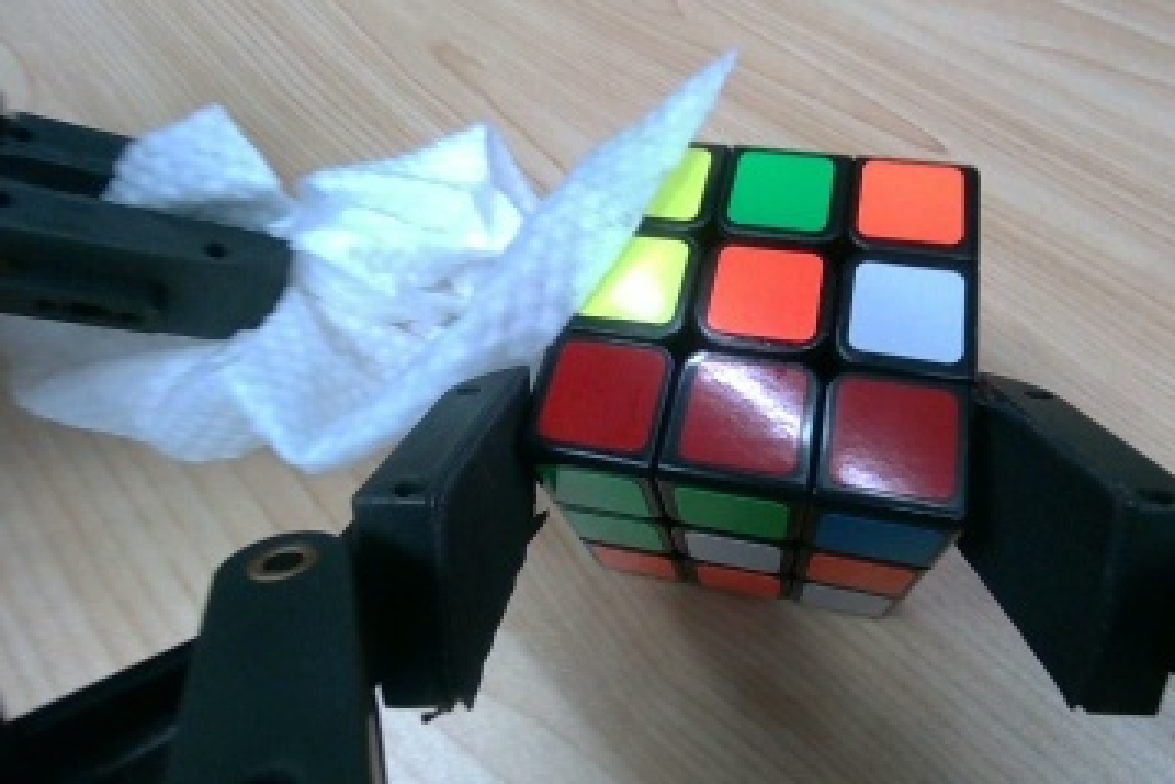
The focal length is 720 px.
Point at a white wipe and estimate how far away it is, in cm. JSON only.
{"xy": [452, 268], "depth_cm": 12.6}
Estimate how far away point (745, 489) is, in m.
0.077
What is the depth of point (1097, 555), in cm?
6.7
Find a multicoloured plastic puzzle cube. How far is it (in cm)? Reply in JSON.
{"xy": [752, 413], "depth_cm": 7.9}
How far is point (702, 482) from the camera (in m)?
0.077
